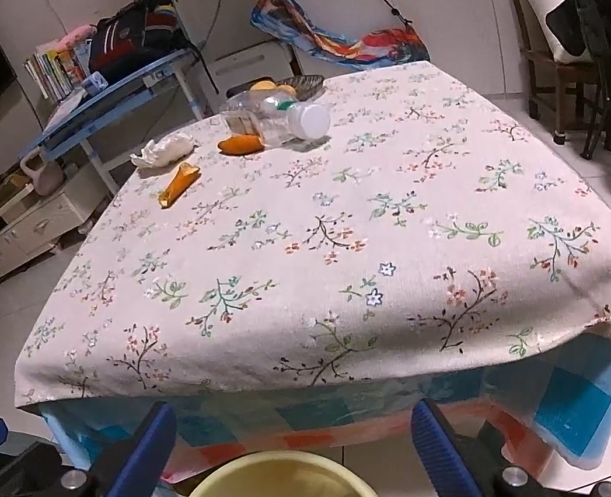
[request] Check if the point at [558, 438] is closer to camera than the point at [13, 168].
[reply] yes
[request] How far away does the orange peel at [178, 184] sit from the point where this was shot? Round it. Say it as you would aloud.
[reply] thirty-seven centimetres
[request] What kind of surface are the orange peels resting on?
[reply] They are resting on a table covered with a pale, floral-patterned tablecloth.
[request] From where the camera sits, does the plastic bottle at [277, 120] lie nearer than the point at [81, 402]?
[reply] no
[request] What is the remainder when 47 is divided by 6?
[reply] The remainder is 5 when 47 is divided by 6.
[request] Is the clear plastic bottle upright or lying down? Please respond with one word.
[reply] Lying
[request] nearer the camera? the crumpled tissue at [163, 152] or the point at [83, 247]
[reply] the point at [83, 247]
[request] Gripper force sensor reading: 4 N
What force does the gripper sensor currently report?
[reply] It reports 4 N.
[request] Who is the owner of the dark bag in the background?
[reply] The photo does not reveal who owns the bag.
